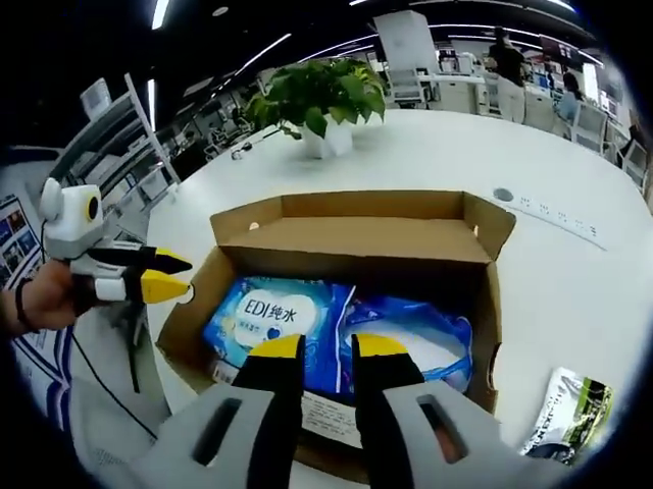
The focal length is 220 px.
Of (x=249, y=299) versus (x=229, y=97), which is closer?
(x=249, y=299)

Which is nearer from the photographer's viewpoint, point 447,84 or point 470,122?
point 470,122

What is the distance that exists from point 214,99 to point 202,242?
21.017 ft

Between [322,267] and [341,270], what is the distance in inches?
0.72

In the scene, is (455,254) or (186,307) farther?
(186,307)

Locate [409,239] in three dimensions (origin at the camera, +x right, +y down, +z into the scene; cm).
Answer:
(7.6, -0.1, 18.9)

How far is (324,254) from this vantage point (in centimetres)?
18.3

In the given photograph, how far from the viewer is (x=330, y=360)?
0.491ft

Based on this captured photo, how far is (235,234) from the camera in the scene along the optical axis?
0.277 metres

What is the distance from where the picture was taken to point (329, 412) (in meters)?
0.108

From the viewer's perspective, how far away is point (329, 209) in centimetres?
33.4

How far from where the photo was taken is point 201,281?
22.2 cm

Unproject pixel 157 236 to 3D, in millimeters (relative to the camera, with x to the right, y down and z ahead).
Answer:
(-665, -15, 650)

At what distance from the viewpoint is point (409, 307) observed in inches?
5.71

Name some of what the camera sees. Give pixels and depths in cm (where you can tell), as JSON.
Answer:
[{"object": "green sachet", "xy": [566, 413]}, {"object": "cardboard shoe box", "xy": [480, 265], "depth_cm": 12.6}]

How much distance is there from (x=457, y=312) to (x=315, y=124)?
1.412 feet

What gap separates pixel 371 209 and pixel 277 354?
0.254 m

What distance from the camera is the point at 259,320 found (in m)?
0.208
